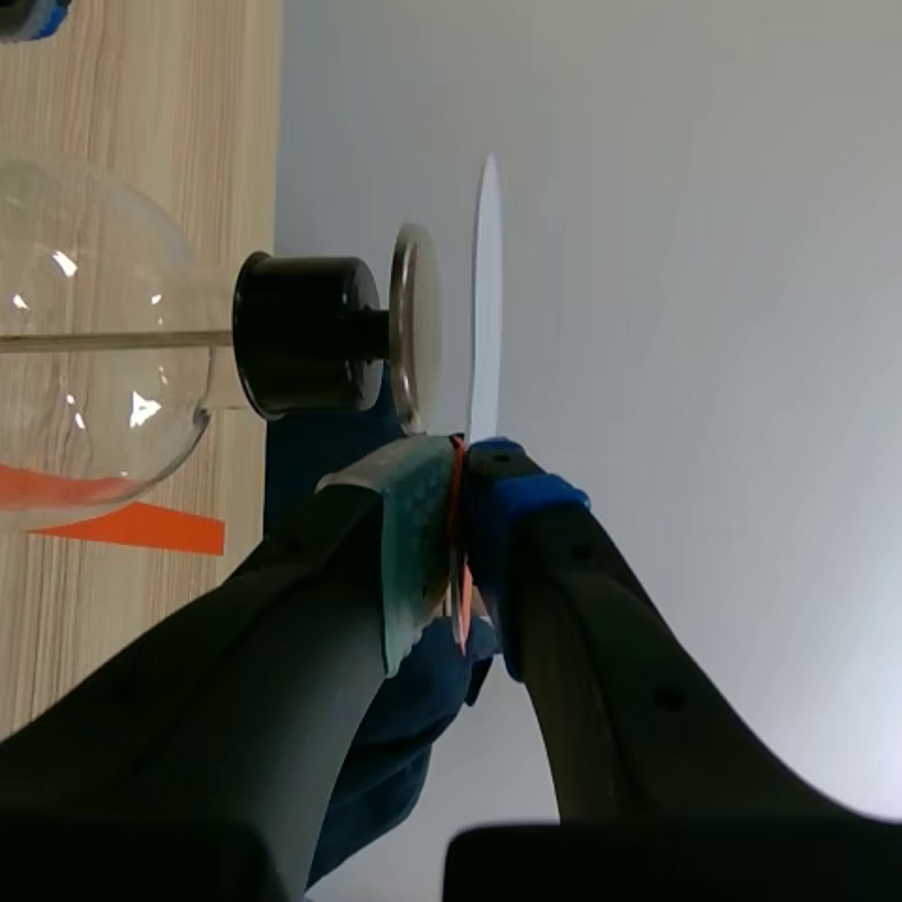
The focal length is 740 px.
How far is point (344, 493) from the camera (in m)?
0.100
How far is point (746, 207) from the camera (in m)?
0.924
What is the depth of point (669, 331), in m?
1.003
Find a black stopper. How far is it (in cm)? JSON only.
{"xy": [311, 324], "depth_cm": 15.9}
